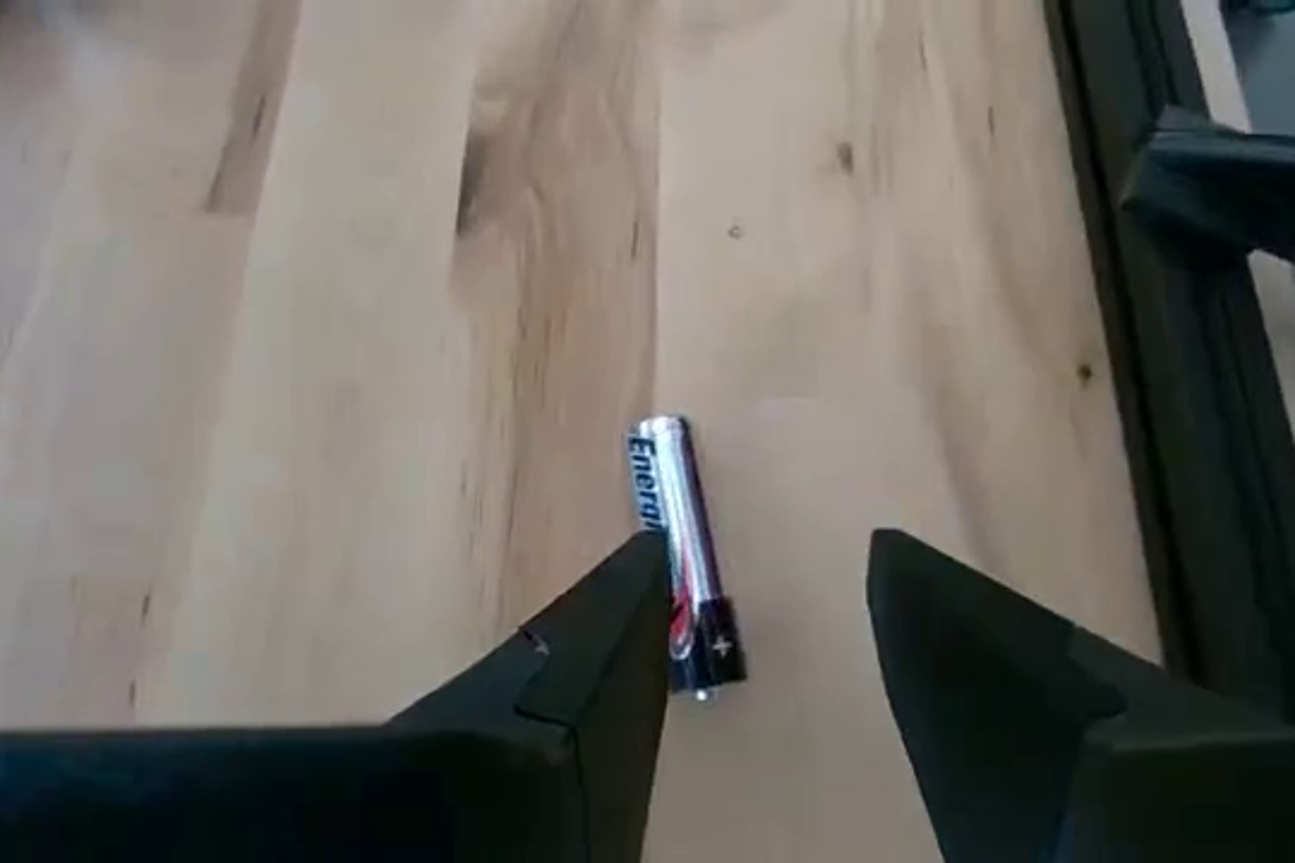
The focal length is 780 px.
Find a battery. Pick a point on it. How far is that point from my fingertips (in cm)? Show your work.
Where the fingertips would meet: at (776, 562), depth: about 10.9 cm
Battery: at (703, 648), depth: about 13.6 cm
Forward = object depth - fingertip depth = 13.6 - 10.9 = 2.7 cm
Right of the fingertips: about -1.0 cm
Down from the fingertips: about 2.0 cm
Total distance = sqrt(forward^2 + right^2 + down^2) = sqrt(2.7^2 + (-1.0)^2 + 2.0^2) = 3.5 cm
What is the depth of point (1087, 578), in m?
0.145
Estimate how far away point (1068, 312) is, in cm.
16.3
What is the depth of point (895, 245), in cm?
16.7
